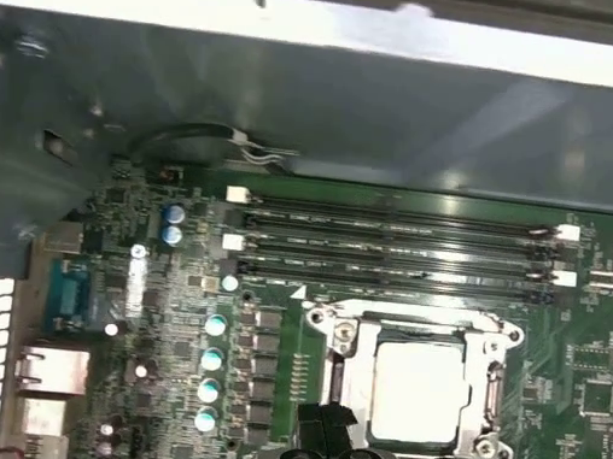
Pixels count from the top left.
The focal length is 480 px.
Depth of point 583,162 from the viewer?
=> Roughly 158 mm.
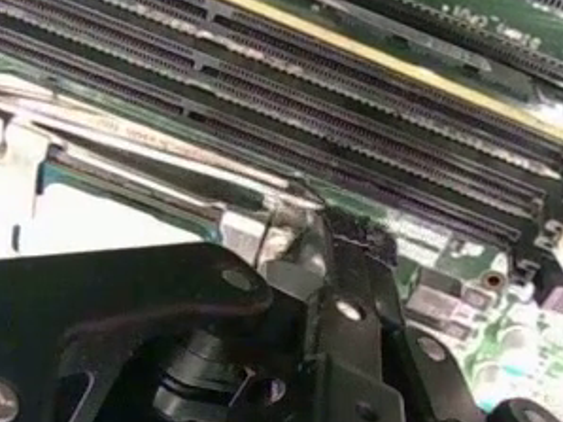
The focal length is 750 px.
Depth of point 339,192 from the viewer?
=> Roughly 161 mm.
